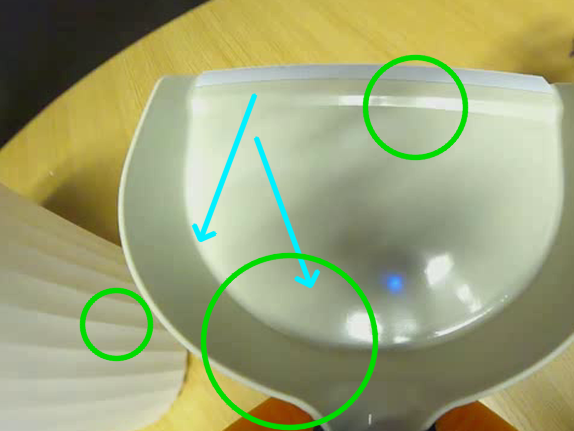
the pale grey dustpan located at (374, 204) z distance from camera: 15.0cm.
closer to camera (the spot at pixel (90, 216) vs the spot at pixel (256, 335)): The spot at pixel (256, 335).
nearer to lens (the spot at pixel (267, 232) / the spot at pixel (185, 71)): The spot at pixel (267, 232).
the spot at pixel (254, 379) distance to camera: 11.8cm.
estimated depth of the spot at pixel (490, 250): 13.6cm.
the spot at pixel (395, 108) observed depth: 15.1cm.
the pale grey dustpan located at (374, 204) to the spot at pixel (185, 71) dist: 30.2cm.
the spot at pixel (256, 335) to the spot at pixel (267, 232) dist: 4.7cm.
